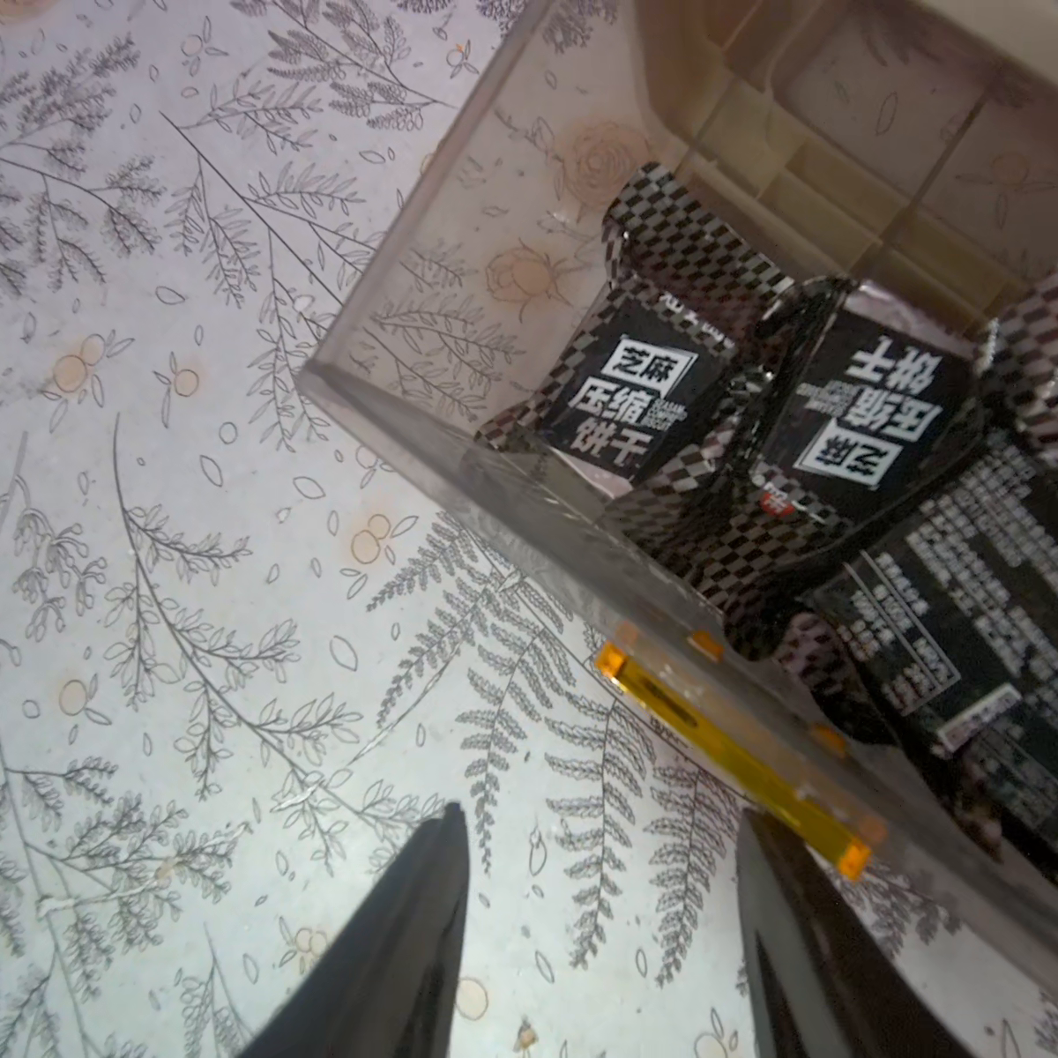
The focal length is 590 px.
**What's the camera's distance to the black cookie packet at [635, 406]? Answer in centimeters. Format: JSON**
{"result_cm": 12.9}

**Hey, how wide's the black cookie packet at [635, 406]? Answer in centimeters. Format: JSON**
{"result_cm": 3.0}

